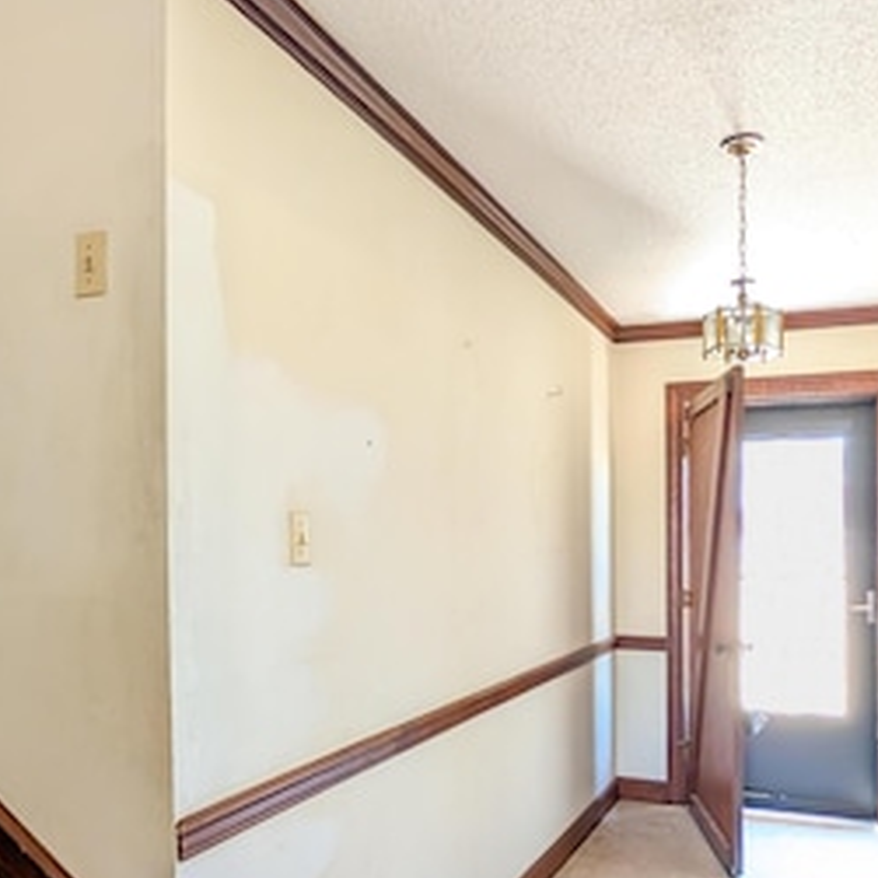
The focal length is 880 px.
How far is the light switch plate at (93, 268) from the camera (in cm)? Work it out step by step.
Edges: (91, 230), (91, 298)
Real size ≈ 11.8 cm
Size in pixels = 298 - 230 = 68 px
Depth = focal length · real size / size in pixels = 880 · 11.8 / 68 = 152.7 cm
